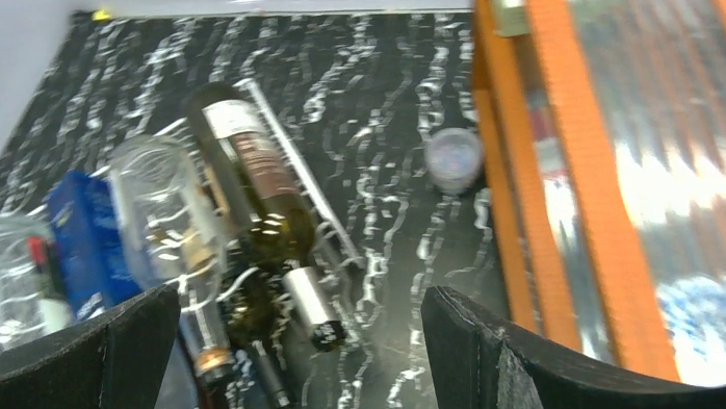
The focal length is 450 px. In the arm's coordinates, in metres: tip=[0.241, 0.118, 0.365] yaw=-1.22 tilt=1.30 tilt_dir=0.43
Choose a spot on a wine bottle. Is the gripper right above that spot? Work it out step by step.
Wine bottle: at (251, 179)
Where the gripper would land: (414, 392)
Offset right in the image ≈ -0.109 m
Offset up in the image ≈ 0.169 m
Image right, in the arm's axes = (cos(yaw), sin(yaw)) = (cos(-1.22), sin(-1.22)) = (0.344, -0.939)
Image up, in the arm's axes = (-sin(yaw), cos(yaw)) = (0.939, 0.344)
Move = offset right × image right + offset up × image up = -0.109 × (0.344, -0.939) + 0.169 × (0.939, 0.344) = (0.121, 0.160) m
Target = tip + move = (0.241, 0.118) + (0.121, 0.160) = (0.362, 0.278) m
Distance to move = √(0.121² + 0.160²) = 0.201 m
Lined up (within 0.02 m)? 0.201 ≥ 0.02, so no
